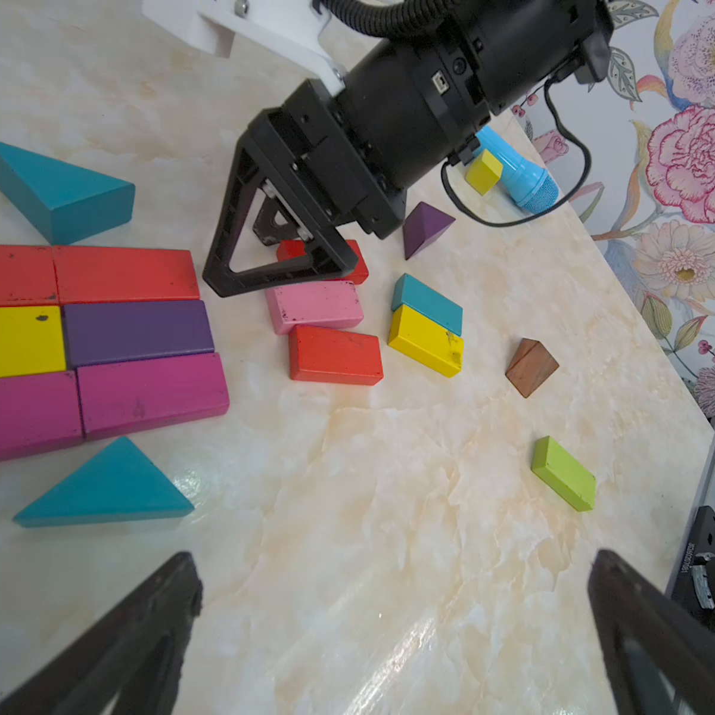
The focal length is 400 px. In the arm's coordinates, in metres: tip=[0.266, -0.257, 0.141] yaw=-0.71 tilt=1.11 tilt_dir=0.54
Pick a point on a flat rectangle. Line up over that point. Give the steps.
Flat rectangle: at (28, 347)
Going straight down, the gripper lands at: (245, 591)
Offset right in the image ≈ -0.110 m
Offset up in the image ≈ 0.082 m
Image right, in the arm's axes = (cos(yaw), sin(yaw)) = (cos(-0.71), sin(-0.71)) = (0.758, -0.652)
Image up, in the arm's axes = (-sin(yaw), cos(yaw)) = (0.652, 0.758)
Move = offset right × image right + offset up × image up = -0.110 × (0.758, -0.652) + 0.082 × (0.652, 0.758) = (-0.030, 0.134) m
Target = tip + move = (0.266, -0.257) + (-0.030, 0.134) = (0.236, -0.123) m
Length of the move = √((-0.030)² + 0.134²) = 0.137 m
Lined up to begin with (within 0.02 m)? 0.137 ≥ 0.02, so no
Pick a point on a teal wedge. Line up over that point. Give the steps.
Teal wedge: at (64, 186)
Going straight down, the gripper lands at: (245, 591)
Offset right in the image ≈ -0.122 m
Offset up in the image ≈ 0.153 m
Image right, in the arm's axes = (cos(yaw), sin(yaw)) = (cos(-0.71), sin(-0.71)) = (0.758, -0.652)
Image up, in the arm's axes = (-sin(yaw), cos(yaw)) = (0.652, 0.758)
Move = offset right × image right + offset up × image up = -0.122 × (0.758, -0.652) + 0.153 × (0.652, 0.758) = (0.007, 0.196) m
Target = tip + move = (0.266, -0.257) + (0.007, 0.196) = (0.273, -0.061) m
Length of the move = √(0.007² + 0.196²) = 0.196 m
Lined up to begin with (within 0.02 m)? 0.196 ≥ 0.02, so no
